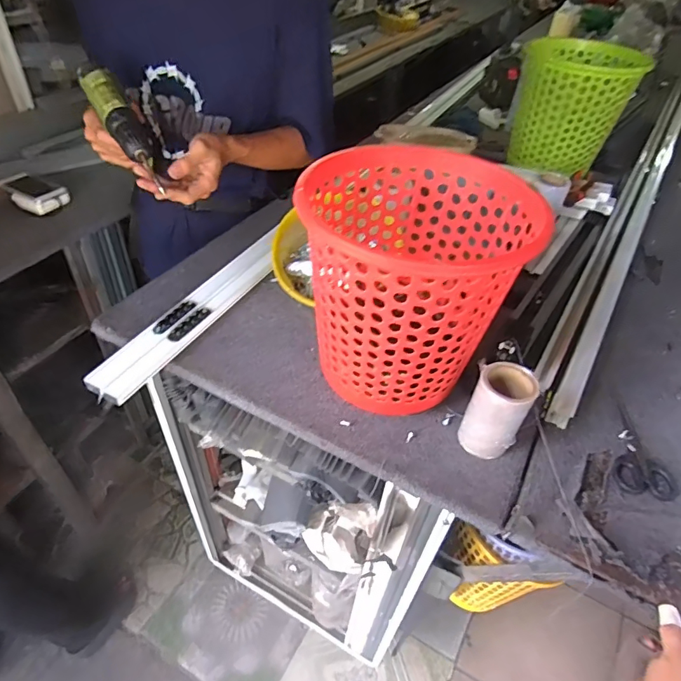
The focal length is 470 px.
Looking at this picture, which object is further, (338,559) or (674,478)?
(338,559)

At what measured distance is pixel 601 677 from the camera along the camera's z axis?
3.934 feet

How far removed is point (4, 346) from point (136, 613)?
840 millimetres

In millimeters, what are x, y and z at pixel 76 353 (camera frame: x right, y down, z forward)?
(-877, 49, 1529)

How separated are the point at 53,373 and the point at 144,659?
91.4 centimetres

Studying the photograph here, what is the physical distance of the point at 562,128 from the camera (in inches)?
39.84

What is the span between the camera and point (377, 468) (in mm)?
532

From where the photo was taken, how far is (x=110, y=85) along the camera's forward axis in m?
0.697

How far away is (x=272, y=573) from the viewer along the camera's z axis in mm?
1215

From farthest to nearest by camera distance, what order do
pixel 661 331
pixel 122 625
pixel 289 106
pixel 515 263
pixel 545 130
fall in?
1. pixel 122 625
2. pixel 545 130
3. pixel 289 106
4. pixel 661 331
5. pixel 515 263

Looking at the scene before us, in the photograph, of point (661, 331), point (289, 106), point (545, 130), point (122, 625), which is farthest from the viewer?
point (122, 625)

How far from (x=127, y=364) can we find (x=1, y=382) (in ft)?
1.986

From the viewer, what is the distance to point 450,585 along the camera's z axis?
2.425ft

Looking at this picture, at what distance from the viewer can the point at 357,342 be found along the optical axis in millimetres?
498

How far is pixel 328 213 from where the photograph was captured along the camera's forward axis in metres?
0.567

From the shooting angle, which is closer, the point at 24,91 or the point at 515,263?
the point at 515,263

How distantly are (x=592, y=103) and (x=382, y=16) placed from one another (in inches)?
70.83

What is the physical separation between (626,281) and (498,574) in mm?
540

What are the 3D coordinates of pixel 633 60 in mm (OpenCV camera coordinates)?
(586, -555, 1009)

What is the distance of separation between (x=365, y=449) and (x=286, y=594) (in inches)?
34.94

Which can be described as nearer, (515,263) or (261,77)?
(515,263)

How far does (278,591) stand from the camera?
47.98 inches

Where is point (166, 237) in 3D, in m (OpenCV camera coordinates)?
(-0.355, -0.204, 0.965)
